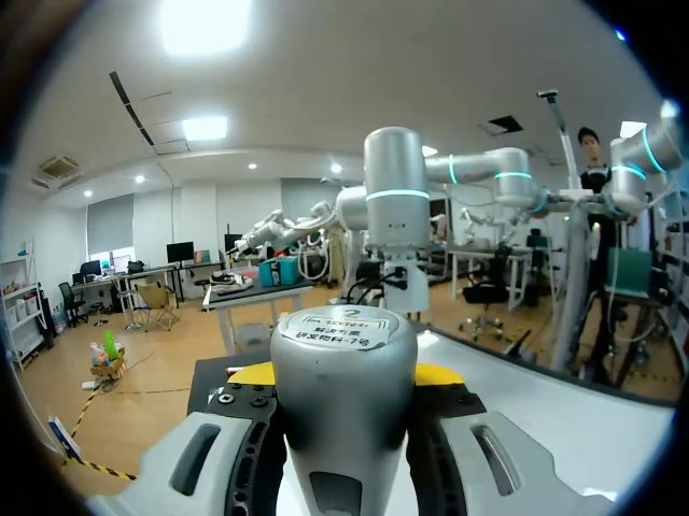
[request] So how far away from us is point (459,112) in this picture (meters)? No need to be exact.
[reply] Its depth is about 2.23 m.
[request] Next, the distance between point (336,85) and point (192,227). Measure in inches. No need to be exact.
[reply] Best guess: 152 in.
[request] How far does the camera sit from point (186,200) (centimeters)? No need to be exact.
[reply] 372 cm or so.
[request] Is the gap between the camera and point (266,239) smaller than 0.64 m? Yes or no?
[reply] No
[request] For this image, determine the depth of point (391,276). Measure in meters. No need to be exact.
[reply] 0.31 m or so.
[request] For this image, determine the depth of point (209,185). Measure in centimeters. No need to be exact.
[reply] Estimated at 393 cm.
